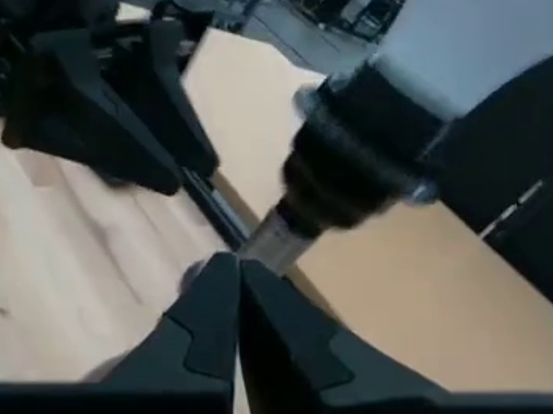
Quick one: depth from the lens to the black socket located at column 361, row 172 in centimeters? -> 15.6
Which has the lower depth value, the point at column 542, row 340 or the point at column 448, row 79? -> point at column 448, row 79
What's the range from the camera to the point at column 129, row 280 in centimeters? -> 51.5
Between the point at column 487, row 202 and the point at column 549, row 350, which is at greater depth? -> point at column 487, row 202
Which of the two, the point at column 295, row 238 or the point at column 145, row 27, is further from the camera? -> point at column 145, row 27
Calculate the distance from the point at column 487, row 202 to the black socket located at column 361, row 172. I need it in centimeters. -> 126.1
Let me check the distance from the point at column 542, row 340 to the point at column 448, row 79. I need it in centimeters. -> 104.8
